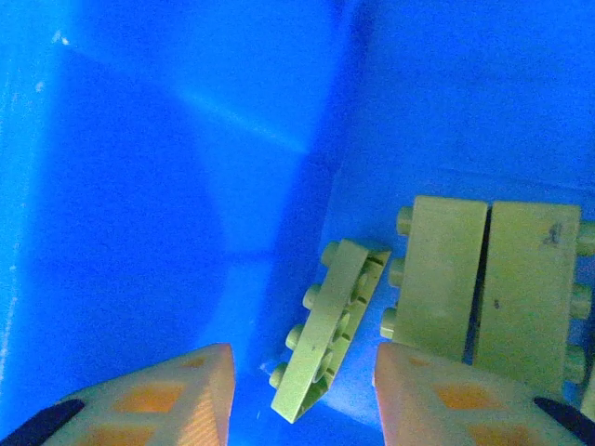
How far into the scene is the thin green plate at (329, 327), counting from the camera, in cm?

12.3 centimetres, roughly.

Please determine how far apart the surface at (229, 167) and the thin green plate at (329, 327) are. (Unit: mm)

I get 64 millimetres.

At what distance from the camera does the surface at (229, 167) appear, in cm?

The camera is 9.4 centimetres from the surface at (229, 167).

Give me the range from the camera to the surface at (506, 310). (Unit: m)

Estimated at 0.093 metres.

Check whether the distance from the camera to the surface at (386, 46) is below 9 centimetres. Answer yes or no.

No.

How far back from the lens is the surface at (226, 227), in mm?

Depth: 98 millimetres.

